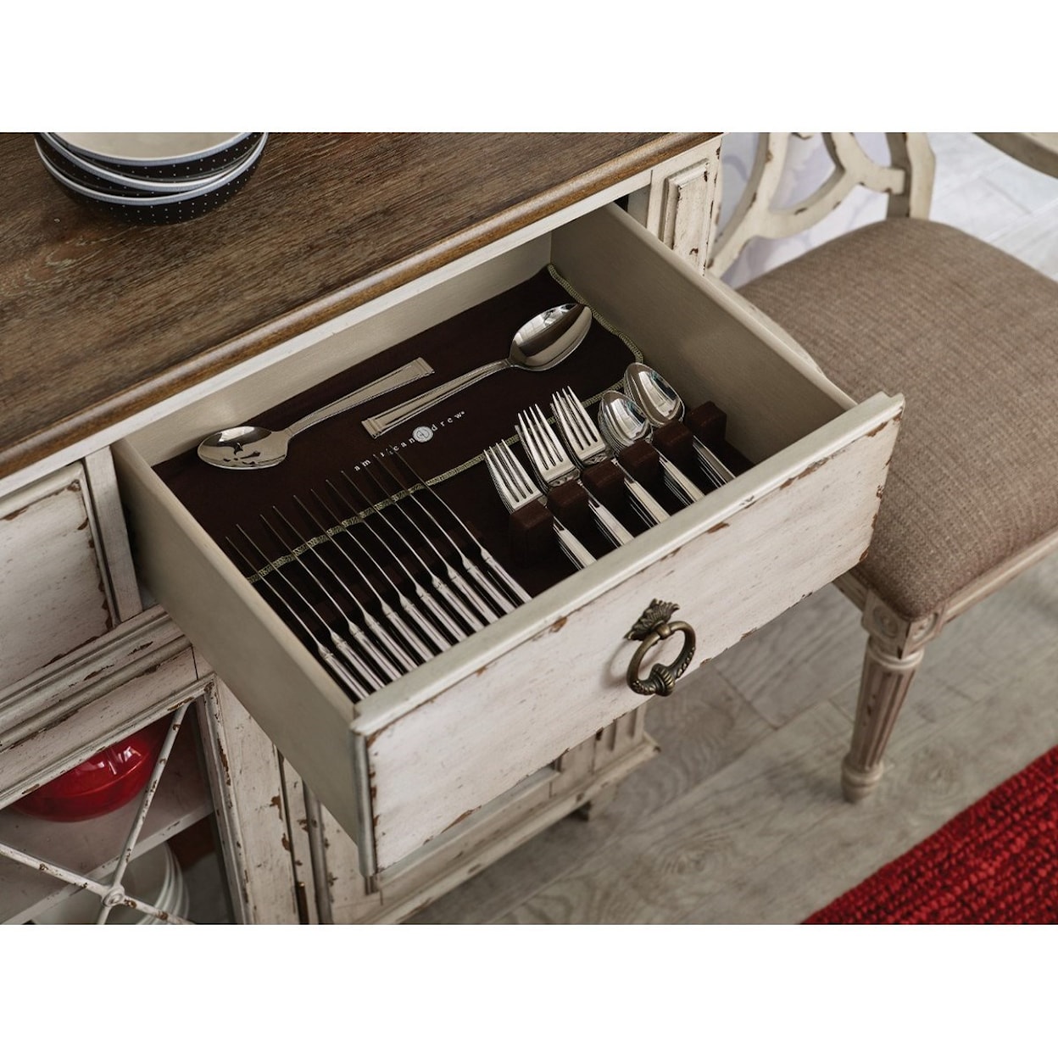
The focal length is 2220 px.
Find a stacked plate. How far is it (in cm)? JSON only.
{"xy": [150, 170], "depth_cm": 175.7}
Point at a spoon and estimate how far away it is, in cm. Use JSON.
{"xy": [278, 442], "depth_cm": 191.7}
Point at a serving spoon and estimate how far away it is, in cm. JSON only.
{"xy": [523, 354], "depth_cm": 199.0}
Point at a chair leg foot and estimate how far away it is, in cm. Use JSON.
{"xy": [875, 715], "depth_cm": 246.2}
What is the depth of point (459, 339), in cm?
201.9
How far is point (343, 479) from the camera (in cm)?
191.4
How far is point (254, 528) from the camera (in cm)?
187.7
